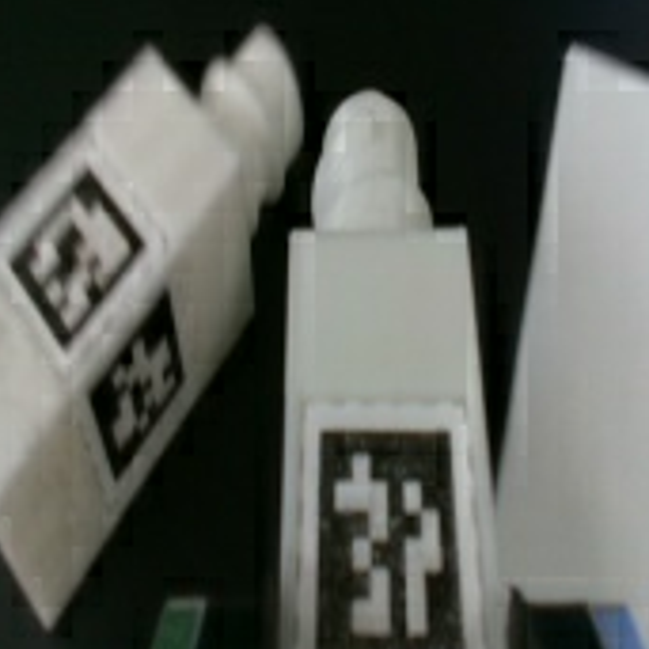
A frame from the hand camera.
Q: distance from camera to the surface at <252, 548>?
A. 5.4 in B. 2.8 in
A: A.
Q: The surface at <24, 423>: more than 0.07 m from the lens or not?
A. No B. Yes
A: B.
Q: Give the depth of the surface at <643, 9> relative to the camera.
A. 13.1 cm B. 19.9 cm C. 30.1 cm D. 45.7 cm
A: B.
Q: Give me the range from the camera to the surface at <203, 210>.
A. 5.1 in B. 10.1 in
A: A.
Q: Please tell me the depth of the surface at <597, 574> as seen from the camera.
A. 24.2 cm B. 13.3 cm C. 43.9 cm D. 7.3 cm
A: B.
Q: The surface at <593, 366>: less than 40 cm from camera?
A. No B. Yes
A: B.
